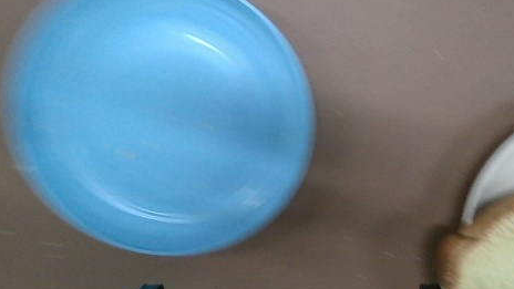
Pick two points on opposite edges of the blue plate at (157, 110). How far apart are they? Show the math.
Physical span ≈ 22.4 cm
Edge pixels: (2, 110), (312, 110)
Apparent span = 312 - 2 = 310 px
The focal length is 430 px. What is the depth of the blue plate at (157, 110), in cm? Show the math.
Distance = focal length * physical span / apparent span = 430 * 22.4 / 310 = 31.1 cm
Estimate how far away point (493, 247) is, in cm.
32.8
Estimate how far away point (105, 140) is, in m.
0.309
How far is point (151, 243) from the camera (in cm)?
32.1
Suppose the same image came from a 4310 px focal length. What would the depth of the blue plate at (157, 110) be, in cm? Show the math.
Distance = focal length * physical span / apparent span = 4310 * 22.4 / 310 = 311.4 cm
